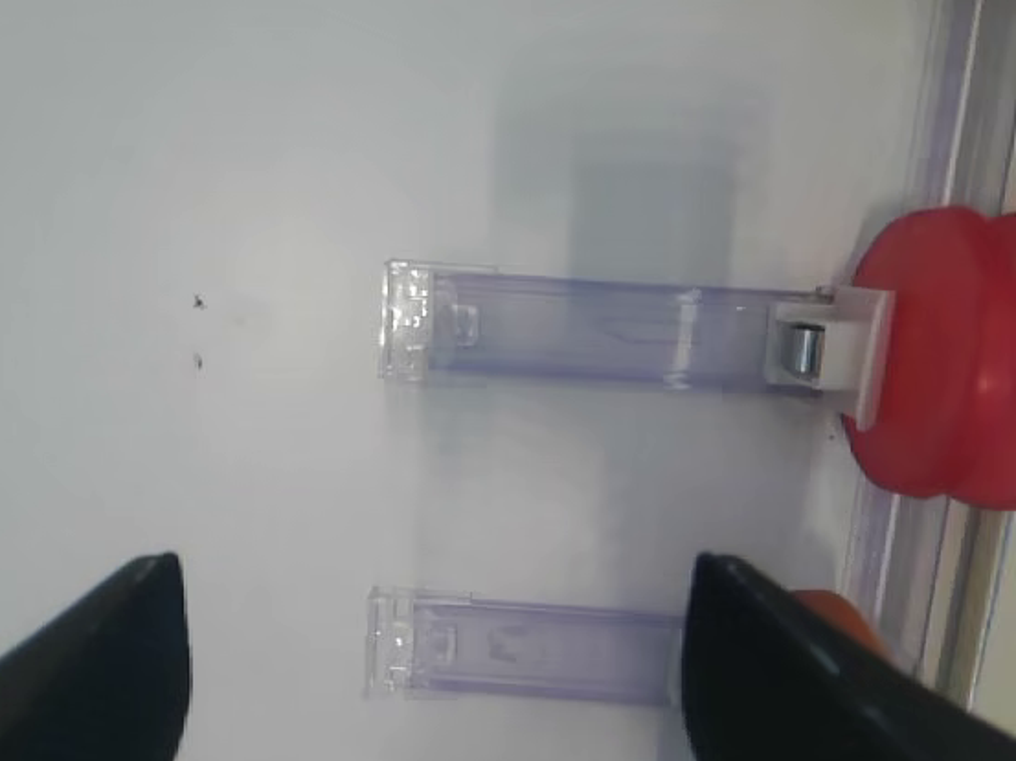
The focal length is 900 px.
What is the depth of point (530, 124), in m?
0.291
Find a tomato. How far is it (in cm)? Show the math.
Position in the image: (943, 388)
Endpoints: (930, 210), (930, 497)
Apparent size = 497 - 210 = 287 px
Actual size: about 7.6 cm
Depth = focal length * actual size / apparent size = 900 * 7.6 / 287 = 23.8 cm
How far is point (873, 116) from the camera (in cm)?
28.6
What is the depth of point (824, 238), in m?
0.293
